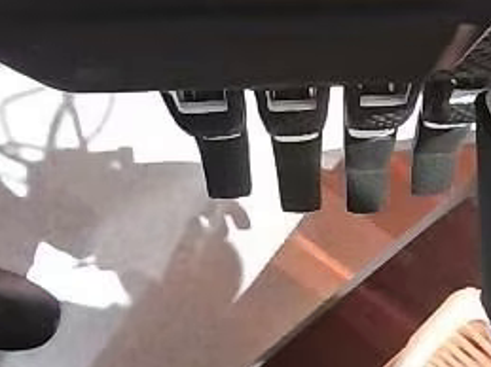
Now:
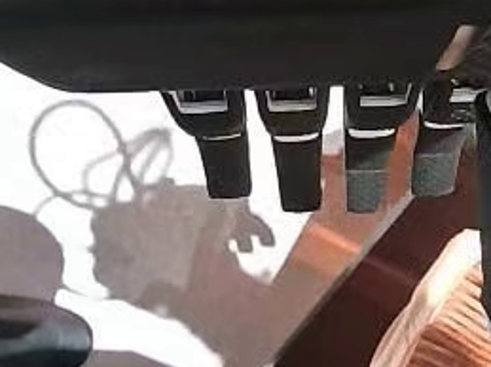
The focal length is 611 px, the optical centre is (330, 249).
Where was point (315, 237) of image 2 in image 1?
[303, 252]
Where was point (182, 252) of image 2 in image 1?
[164, 246]
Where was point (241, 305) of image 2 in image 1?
[214, 307]
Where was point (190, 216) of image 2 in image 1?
[177, 211]
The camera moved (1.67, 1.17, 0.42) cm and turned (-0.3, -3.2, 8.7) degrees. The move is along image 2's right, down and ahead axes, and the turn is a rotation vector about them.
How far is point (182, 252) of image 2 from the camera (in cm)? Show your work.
Same point in image 1: (164, 246)
Lens distortion: small
Corrected for the turn = (164, 246) rotated by (0.3, 3.2, -8.7) degrees = (201, 265)
Parallax in x = 201 - 182 = 19 px
Pixels from centre = 201 - 330 = -129 px
Depth = (focal length × move right - pixels from centre × move ahead) / parallax = (611 × 1.67 - (-129) × 0.42) / 19 = (1020.37 - (-54.18)) / 19 = 1074.55 / 19 = 56.6 cm
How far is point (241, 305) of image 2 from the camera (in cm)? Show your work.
Same point in image 1: (214, 307)
Lens distortion: small
Corrected for the turn = (214, 307) rotated by (0.3, 3.2, -8.7) degrees = (259, 317)
Parallax in x = 259 - 241 = 18 px
Pixels from centre = 259 - 330 = -71 px
Depth = (focal length × move right - pixels from centre × move ahead) / parallax = (611 × 1.67 - (-71) × 0.42) / 18 = (1020.37 - (-29.82)) / 18 = 1050.19 / 18 = 58.3 cm
